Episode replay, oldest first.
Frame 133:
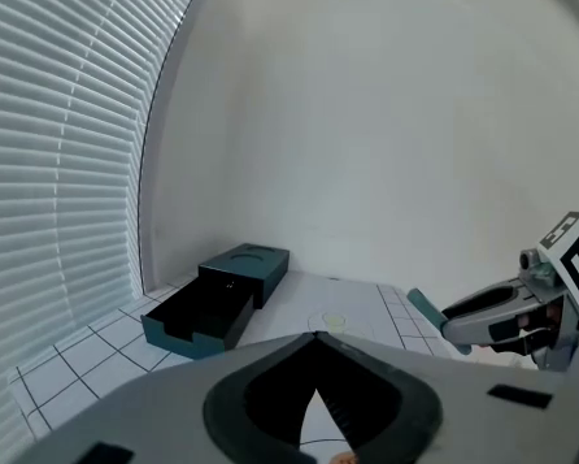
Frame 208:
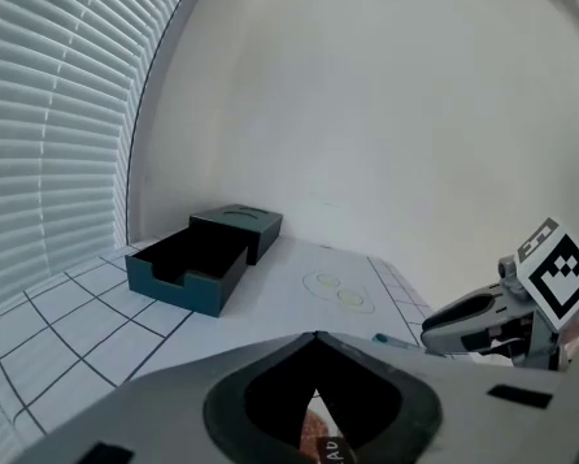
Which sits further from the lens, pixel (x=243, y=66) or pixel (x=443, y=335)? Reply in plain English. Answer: Looking at pixel (x=443, y=335) and pixel (x=243, y=66), the one further back is pixel (x=243, y=66).
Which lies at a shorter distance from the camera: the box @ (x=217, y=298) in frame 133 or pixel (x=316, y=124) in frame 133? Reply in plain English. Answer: Of the box @ (x=217, y=298) in frame 133 and pixel (x=316, y=124) in frame 133, the shallower in depth is the box @ (x=217, y=298) in frame 133.
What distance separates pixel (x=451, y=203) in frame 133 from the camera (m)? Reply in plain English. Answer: The camera sees pixel (x=451, y=203) in frame 133 at a depth of 0.47 meters.
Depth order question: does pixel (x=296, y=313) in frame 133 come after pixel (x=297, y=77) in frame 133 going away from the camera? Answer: no
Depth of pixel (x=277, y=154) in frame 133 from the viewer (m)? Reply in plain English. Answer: The camera is separated from pixel (x=277, y=154) in frame 133 by 0.56 meters.
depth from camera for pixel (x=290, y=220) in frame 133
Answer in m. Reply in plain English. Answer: From where the picture was taken, pixel (x=290, y=220) in frame 133 is about 0.57 meters away.
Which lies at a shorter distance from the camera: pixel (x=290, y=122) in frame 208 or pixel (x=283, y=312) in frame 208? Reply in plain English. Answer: Depth-wise, of pixel (x=290, y=122) in frame 208 and pixel (x=283, y=312) in frame 208, the nearer is pixel (x=283, y=312) in frame 208.
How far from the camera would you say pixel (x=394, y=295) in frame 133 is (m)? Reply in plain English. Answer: The z-distance from the camera to pixel (x=394, y=295) in frame 133 is 0.47 meters.
